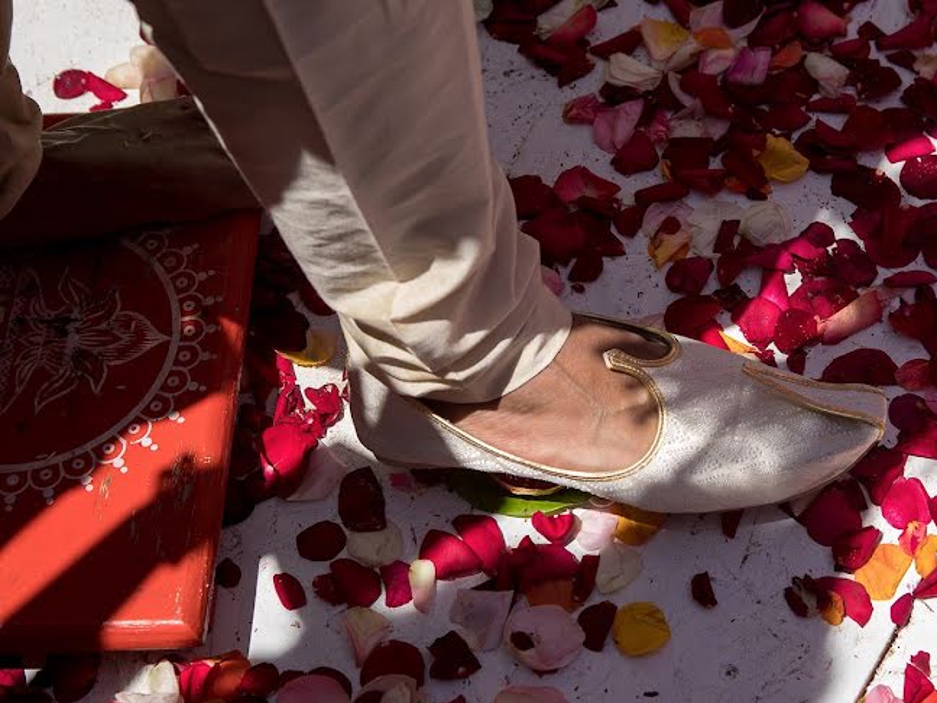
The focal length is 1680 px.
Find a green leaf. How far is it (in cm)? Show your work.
Pixel: (508, 501)
Edges: (447, 485), (590, 499)
Size in the image = sqrt((590 - 447)**2 + (499 - 485)**2) = 144 px
Real size ~ 8.2 cm
Depth = focal length * real size / size in the image = 1680 * 8.2 / 144 = 95.7 cm
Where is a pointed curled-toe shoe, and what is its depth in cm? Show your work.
Pixel: (691, 443)
Edges: (357, 434), (882, 430)
Size in the image = sqrt((882 - 357)**2 + (434 - 430)**2) = 525 px
Real size ~ 28.3 cm
Depth = focal length * real size / size in the image = 1680 * 28.3 / 525 = 90.6 cm
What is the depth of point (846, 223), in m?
1.051
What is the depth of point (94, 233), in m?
1.009
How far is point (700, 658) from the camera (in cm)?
92.7
